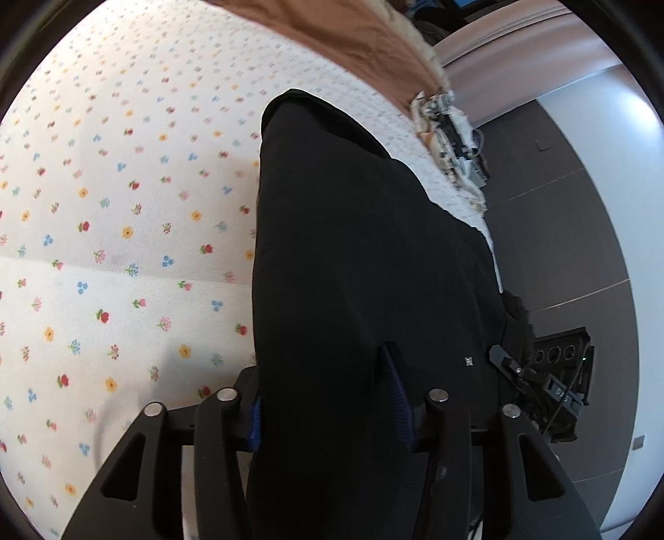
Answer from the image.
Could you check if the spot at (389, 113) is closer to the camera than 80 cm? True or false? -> True.
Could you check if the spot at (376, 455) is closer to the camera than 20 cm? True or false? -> True.
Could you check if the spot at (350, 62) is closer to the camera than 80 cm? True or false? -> True.
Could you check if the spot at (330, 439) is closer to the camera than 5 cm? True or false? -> False.
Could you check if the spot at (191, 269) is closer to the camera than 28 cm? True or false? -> True.
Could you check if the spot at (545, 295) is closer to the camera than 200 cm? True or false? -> True.
